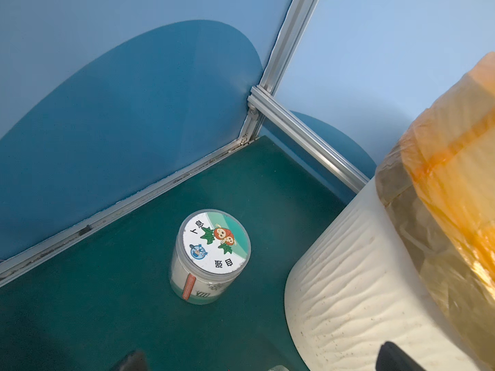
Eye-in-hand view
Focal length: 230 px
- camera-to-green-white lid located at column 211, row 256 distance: 24 cm
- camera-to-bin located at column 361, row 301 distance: 21 cm
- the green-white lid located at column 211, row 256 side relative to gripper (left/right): Left
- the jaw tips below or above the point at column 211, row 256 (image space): Below
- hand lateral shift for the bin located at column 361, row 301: Right by 9 cm
